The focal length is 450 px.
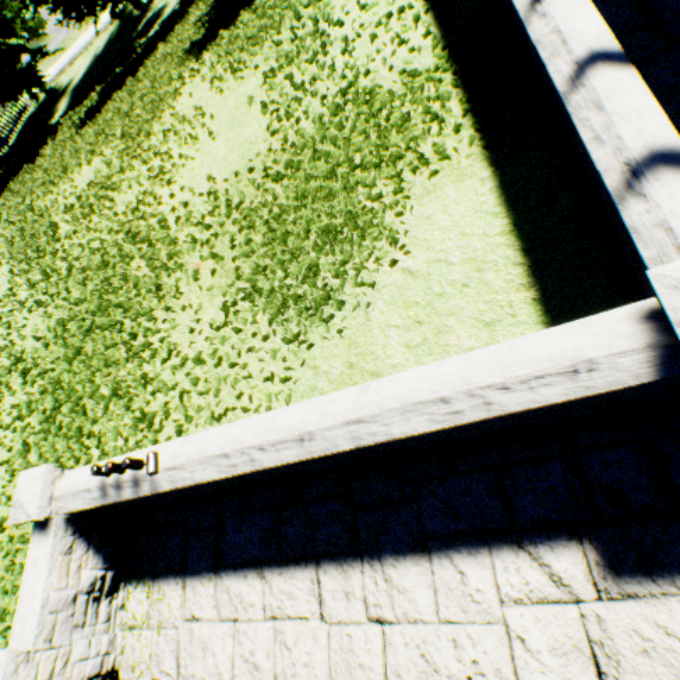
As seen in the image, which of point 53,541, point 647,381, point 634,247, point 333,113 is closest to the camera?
point 647,381

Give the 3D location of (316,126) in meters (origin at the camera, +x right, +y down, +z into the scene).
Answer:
(-0.28, -2.51, 5.10)

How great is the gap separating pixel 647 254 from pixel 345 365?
2303 millimetres

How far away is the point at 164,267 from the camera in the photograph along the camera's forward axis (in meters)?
5.80

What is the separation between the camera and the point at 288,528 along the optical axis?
355 cm

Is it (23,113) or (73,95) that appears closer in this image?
(73,95)

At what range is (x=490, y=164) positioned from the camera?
3674 millimetres

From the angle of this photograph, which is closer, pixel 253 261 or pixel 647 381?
pixel 647 381

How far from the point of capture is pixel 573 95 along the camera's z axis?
2508 millimetres

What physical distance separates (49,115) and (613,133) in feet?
68.7

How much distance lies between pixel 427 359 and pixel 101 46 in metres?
19.8

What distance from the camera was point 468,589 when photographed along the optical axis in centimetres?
276

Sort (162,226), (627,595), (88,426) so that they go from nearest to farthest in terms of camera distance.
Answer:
(627,595)
(88,426)
(162,226)

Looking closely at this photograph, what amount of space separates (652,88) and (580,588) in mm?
3278

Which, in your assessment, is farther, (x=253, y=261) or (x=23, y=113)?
(x=23, y=113)

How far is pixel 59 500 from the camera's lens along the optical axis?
3.89 metres

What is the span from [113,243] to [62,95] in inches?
579

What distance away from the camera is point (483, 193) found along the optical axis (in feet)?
11.9

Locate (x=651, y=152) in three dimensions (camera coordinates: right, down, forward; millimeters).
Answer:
(1501, -910, 2135)

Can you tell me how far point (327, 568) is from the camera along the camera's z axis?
327 centimetres

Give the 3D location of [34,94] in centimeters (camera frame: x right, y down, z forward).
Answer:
(-1259, -1015, 1769)

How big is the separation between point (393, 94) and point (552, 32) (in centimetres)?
217

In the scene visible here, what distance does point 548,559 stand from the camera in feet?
8.50
